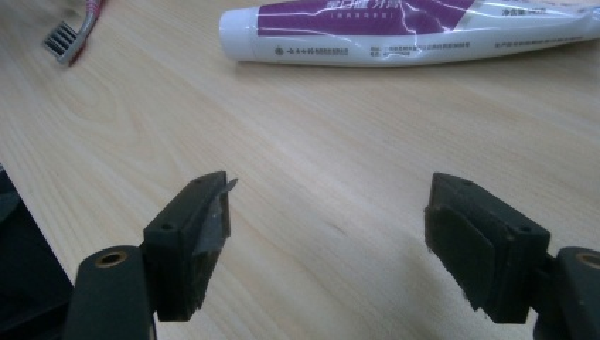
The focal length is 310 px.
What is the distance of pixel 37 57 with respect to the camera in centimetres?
23.2

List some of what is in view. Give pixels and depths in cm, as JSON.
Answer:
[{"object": "toothpaste tube", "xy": [418, 31], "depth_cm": 15.0}]

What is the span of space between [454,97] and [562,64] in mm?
56

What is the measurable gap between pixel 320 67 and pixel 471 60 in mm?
81

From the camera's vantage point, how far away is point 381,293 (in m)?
0.118

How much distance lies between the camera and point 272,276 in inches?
5.01

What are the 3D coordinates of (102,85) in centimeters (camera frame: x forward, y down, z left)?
(20.4, -5.6, 13.1)

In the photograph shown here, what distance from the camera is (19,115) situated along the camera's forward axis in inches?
7.99

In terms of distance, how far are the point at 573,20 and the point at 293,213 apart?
145 millimetres

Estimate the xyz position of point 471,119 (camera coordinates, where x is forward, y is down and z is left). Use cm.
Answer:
(14.6, -2.4, -8.3)

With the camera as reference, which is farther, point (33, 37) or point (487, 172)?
point (33, 37)

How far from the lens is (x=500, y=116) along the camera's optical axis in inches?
5.70

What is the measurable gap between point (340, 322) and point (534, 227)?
7.7 cm

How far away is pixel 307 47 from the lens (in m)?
0.162

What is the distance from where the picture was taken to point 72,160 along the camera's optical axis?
17.6 cm

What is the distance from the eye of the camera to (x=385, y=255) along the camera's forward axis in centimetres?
12.4

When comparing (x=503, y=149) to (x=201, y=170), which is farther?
(x=201, y=170)

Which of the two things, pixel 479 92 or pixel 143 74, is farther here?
pixel 143 74
